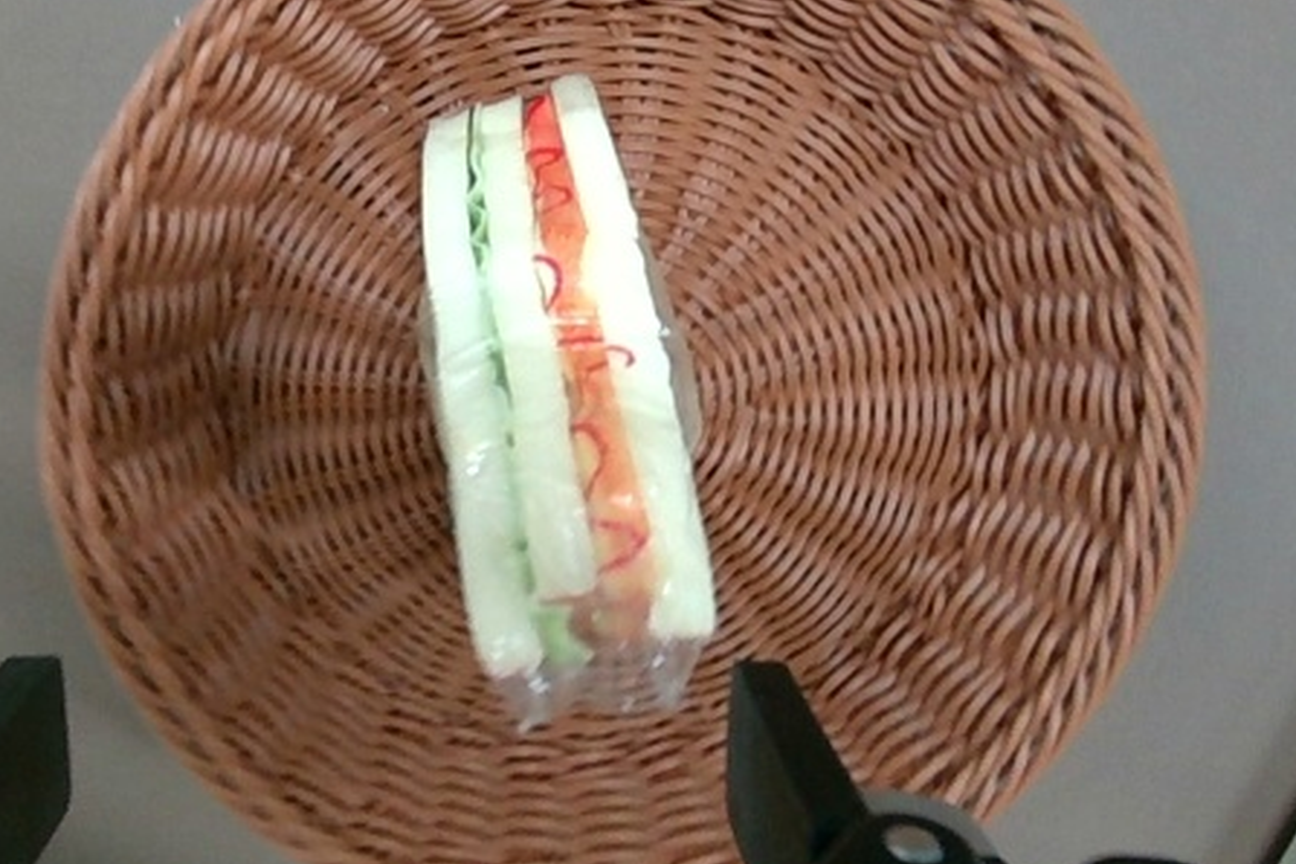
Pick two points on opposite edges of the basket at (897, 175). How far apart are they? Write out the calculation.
True span ≈ 28.8 cm
Opposite edges: (89, 607), (1146, 138)
Apparent span = √((1146 − 89)² + (607 − 138)²) = 1156 px
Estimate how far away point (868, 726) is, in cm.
31.8
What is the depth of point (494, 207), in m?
0.263
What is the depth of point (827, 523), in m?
0.327
